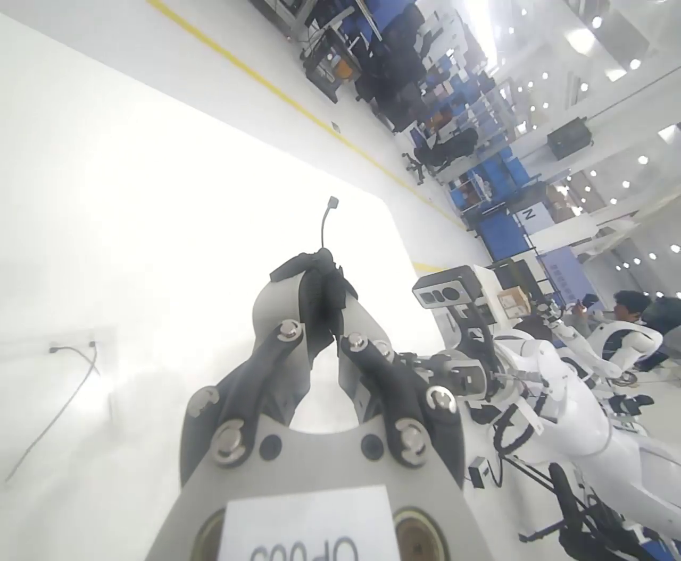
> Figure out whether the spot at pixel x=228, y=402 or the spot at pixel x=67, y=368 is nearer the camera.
The spot at pixel x=228, y=402 is in front.
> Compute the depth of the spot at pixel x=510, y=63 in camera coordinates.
508 centimetres or so.
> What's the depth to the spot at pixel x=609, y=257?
It's about 485 centimetres away.
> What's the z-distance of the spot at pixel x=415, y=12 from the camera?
It's about 291 centimetres away.
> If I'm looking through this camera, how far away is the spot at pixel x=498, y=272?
The depth is 302 centimetres.
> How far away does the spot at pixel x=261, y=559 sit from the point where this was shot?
Looks like 4 centimetres.
